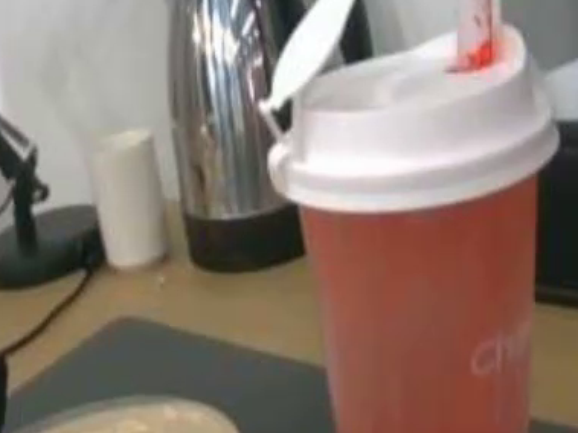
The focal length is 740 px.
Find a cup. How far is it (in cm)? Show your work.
Pixel: (122, 162)
Edges: (96, 205), (162, 194)
Size in pixels = sqrt((162 - 96)^2 + (205 - 194)^2) = 67 px
Actual size: about 6.8 cm
Depth = focal length * actual size / size in pixels = 740 * 6.8 / 67 = 75.1 cm
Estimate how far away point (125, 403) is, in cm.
38.7
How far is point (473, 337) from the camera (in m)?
0.22
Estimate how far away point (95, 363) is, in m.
0.61
